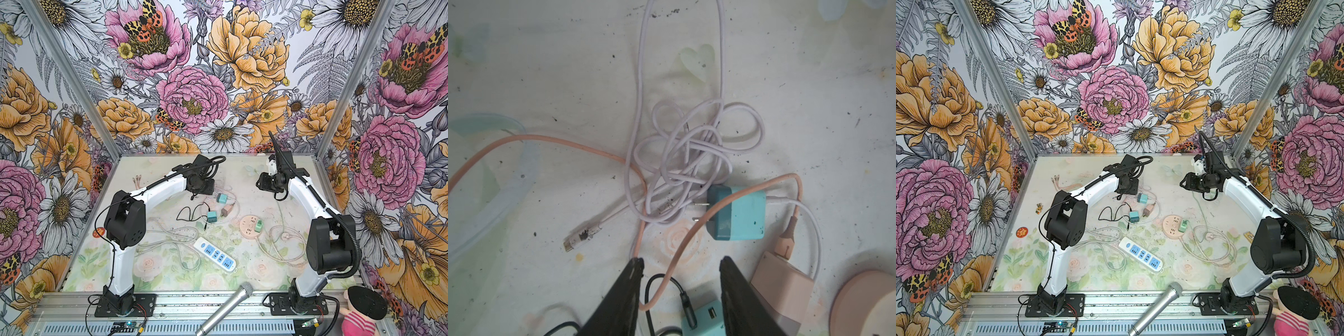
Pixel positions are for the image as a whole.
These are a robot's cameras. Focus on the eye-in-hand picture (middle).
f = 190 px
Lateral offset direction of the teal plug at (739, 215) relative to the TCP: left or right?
Right.

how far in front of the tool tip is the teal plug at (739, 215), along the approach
5.8 cm.

